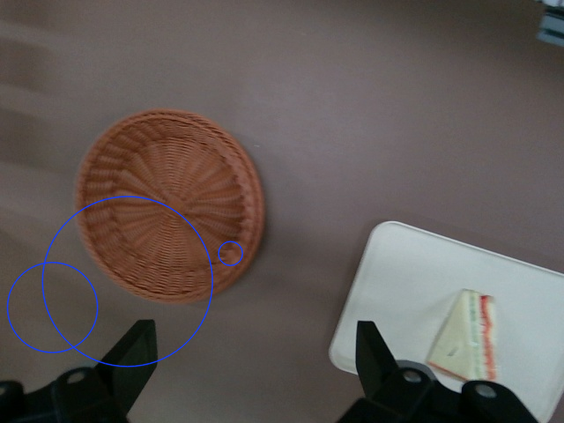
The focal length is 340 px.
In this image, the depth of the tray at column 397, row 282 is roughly fifty-five centimetres.
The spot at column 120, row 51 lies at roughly fifty-four centimetres from the camera.
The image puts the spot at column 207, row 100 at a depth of fifty-four centimetres.
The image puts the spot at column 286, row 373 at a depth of fifty-nine centimetres.
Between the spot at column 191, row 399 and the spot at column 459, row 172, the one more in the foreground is the spot at column 459, row 172.
